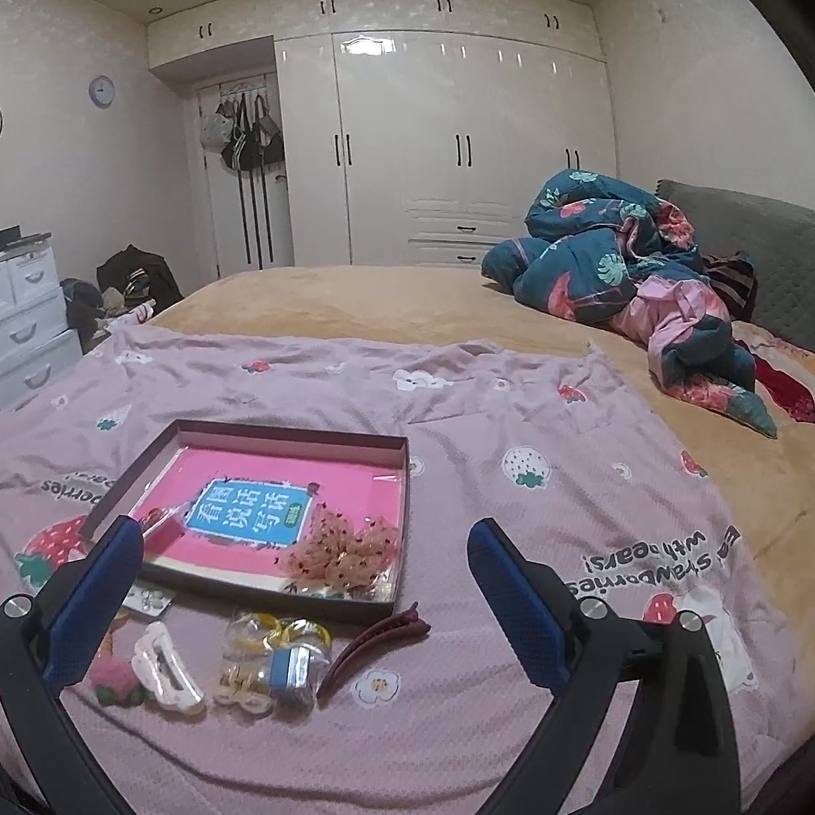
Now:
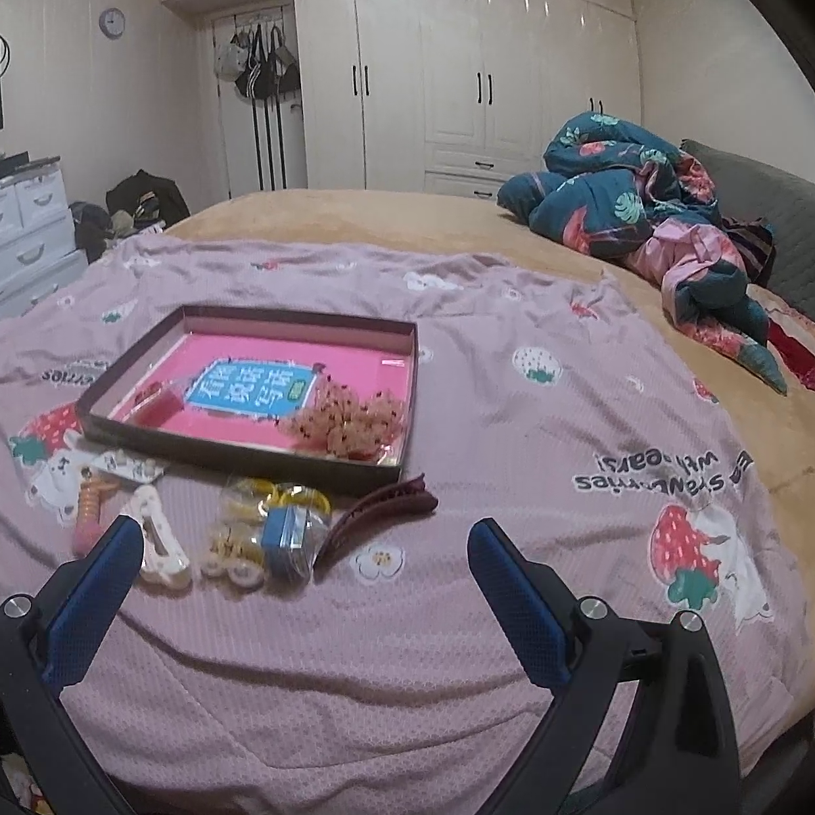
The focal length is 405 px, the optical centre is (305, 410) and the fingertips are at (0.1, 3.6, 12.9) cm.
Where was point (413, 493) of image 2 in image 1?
[406, 623]
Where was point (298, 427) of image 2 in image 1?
[296, 563]
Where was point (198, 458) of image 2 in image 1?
[203, 589]
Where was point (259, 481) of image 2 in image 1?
[262, 615]
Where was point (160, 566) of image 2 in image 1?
[177, 700]
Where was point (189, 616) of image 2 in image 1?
[206, 739]
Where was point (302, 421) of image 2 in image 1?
[300, 556]
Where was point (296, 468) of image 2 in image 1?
[297, 603]
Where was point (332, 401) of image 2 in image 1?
[328, 530]
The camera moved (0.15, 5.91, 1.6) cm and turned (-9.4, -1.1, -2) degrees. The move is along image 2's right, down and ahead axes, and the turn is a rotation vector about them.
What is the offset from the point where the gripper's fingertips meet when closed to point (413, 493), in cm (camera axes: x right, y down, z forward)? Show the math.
Same point in image 1: (406, 623)
Lens distortion: too large to triangulate
Depth by eye ≈ 27.4 cm
Right of the camera ≈ 7.6 cm
Down from the camera ≈ 5.8 cm
From the fingertips = (right, down, depth) - fingertips = (7.6, 5.8, 27.4) - (0.1, 3.6, 12.9) = (7.5, 2.2, 14.5) cm
Would the fingertips close on that exact spot? no
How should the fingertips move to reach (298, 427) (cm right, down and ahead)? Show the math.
Same point in image 1: (296, 563)
Lens distortion: too large to triangulate
Depth by eye ≈ 32.4 cm
Right of the camera = (x - centre x) × depth / focal length = (298 - 305) × 32.4 / 405 = -0.6 cm
Down from the camera = (y - centre y) × depth / focal length = (427 - 410) × 32.4 / 405 = 1.4 cm
From the fingertips = (right, down, depth) - fingertips = (-0.6, 1.4, 32.4) - (0.1, 3.6, 12.9) = (-0.7, -2.2, 19.5) cm
Would the fingertips close on that exact spot? no
